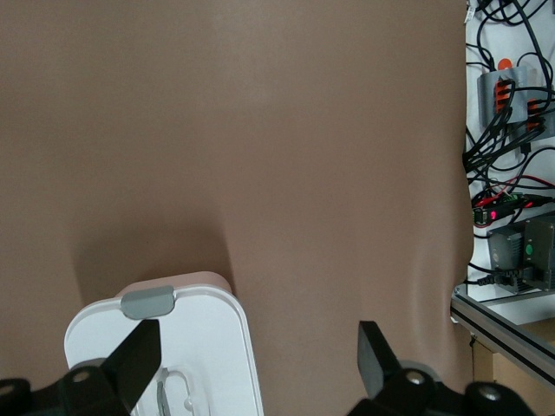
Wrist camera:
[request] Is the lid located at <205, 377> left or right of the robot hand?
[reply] Left.
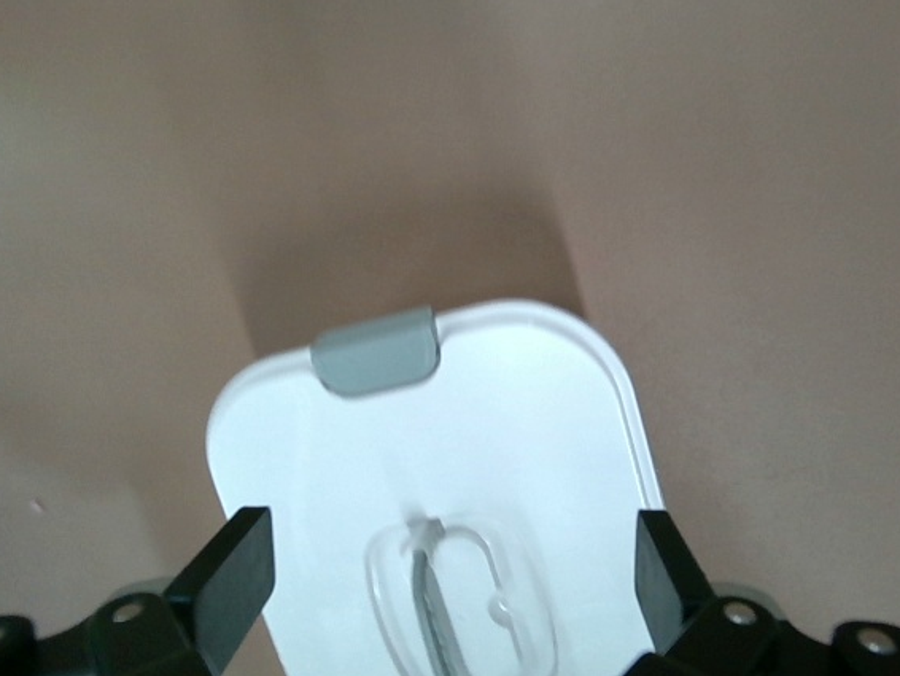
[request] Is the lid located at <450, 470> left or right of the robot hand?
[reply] Left.
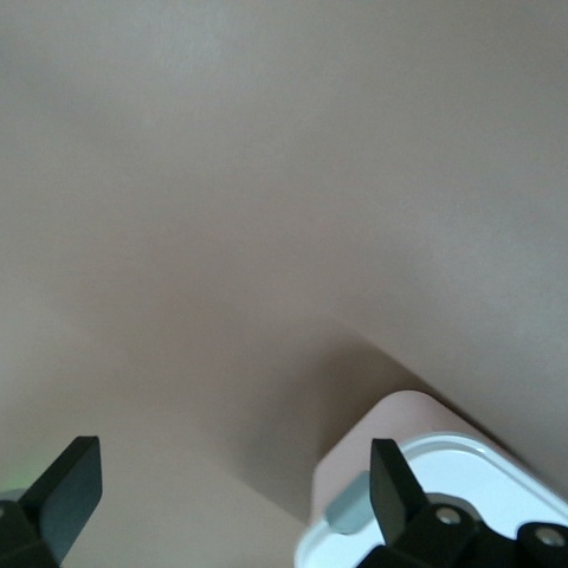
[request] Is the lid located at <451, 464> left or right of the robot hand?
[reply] Right.
